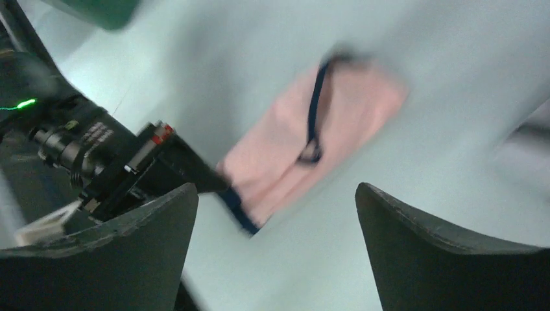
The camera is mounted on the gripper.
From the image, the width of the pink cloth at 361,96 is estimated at 3.8 in.
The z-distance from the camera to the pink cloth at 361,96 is 11.4 in.
